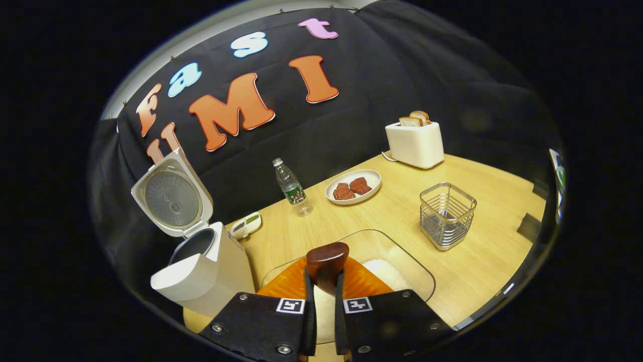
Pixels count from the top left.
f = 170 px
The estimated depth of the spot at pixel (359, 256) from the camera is 289 mm.
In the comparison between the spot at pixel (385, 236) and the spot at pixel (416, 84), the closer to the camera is the spot at pixel (385, 236).
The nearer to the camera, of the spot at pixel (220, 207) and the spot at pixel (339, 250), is the spot at pixel (339, 250).
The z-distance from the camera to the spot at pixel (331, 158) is 754 mm.
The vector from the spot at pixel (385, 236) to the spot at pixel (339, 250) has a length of 269 mm.
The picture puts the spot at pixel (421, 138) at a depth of 398 mm.
